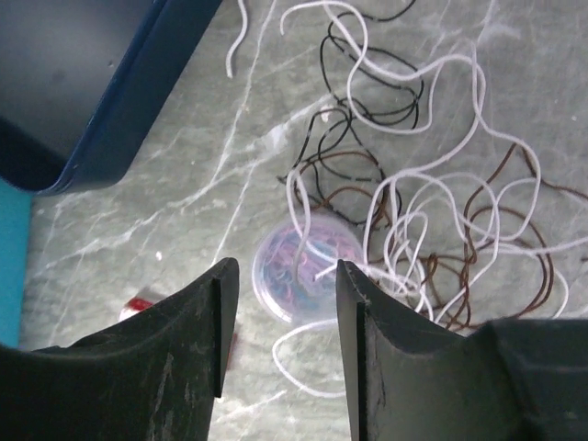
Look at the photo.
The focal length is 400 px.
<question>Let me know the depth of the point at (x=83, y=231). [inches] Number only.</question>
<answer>10.4</answer>
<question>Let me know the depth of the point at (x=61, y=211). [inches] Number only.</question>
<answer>10.4</answer>
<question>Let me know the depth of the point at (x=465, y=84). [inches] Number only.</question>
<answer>9.0</answer>
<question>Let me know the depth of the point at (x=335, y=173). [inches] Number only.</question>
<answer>9.6</answer>
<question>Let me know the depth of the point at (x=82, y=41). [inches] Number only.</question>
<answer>9.6</answer>
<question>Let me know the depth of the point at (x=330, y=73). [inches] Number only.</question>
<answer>9.2</answer>
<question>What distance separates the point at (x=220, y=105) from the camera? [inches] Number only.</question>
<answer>9.6</answer>
